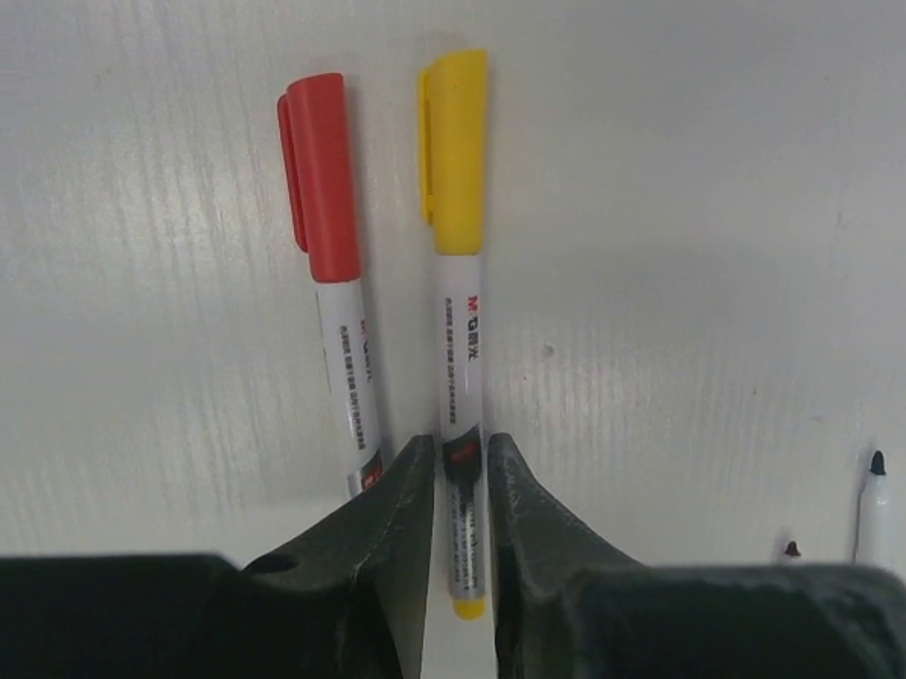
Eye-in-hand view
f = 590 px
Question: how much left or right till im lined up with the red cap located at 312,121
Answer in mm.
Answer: Left by 28 millimetres

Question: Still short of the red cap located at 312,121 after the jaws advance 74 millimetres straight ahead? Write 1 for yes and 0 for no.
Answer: 0

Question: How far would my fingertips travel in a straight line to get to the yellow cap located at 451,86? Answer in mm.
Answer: 83 millimetres

